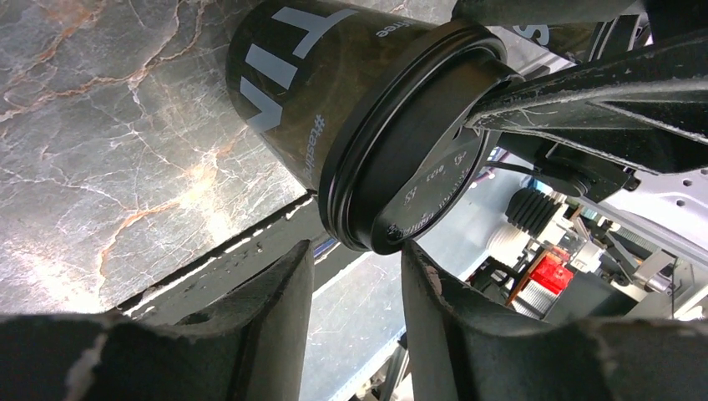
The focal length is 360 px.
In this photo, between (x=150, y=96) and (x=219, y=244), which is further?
(x=219, y=244)

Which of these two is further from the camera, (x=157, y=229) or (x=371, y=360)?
(x=371, y=360)

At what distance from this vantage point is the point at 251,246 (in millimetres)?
241

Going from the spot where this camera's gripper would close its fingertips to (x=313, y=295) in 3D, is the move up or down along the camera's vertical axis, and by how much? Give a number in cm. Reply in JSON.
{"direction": "down", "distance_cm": 6.9}

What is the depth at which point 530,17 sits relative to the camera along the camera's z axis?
12.5 cm

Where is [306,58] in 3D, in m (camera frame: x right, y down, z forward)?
(-0.017, -0.047, 0.118)

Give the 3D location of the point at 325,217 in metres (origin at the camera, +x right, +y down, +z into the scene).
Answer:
(-0.011, 0.005, 0.115)

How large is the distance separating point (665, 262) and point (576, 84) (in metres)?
0.958

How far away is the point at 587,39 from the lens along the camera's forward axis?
0.236 m

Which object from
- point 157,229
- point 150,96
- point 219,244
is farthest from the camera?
point 219,244

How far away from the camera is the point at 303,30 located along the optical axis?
12.4 cm

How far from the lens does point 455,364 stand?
0.197ft

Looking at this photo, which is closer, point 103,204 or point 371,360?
point 103,204

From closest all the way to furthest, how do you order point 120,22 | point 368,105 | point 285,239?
point 368,105
point 120,22
point 285,239

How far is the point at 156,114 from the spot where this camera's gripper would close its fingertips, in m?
0.100

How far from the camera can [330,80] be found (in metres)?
0.110

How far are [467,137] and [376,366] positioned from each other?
66.9 cm

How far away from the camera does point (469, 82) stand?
0.101 meters

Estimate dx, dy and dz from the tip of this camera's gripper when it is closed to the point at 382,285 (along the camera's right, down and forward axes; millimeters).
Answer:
(32, 89, 316)

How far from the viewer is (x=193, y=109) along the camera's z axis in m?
0.160

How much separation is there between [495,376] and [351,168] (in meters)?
0.064

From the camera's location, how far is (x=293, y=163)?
0.130 metres

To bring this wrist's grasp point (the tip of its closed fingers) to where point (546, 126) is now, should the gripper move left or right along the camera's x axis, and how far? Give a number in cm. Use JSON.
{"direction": "right", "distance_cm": 6.3}

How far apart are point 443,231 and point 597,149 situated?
412 millimetres

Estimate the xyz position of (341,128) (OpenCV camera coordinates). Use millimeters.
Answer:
(-5, -20, 100)

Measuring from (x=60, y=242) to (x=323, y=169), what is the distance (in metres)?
0.127

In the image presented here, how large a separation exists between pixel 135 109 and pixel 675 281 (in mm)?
1064
